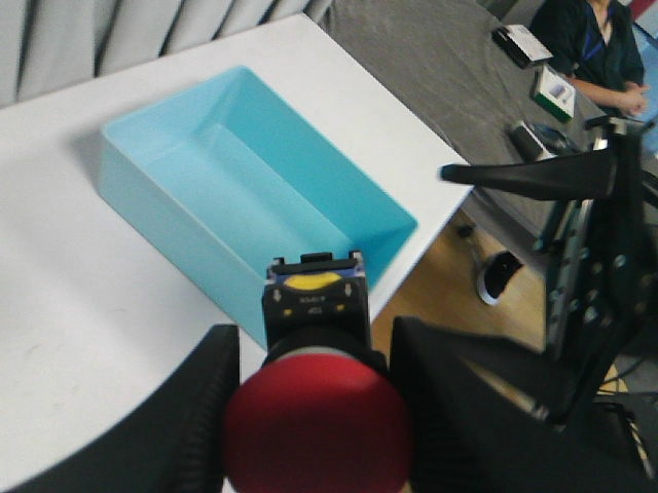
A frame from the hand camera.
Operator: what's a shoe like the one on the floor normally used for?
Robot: it's worn on the foot to protect it while walking.
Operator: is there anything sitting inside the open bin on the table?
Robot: no, it looks empty.
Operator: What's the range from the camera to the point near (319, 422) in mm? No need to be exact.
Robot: 94
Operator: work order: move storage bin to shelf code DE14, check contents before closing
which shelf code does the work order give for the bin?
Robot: shelf code DE14
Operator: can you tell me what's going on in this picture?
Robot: a gripper with a rounded red part holds a small black piece with a yellow patch over a white table with an empty light blue bin, with a person and some small items in the background.
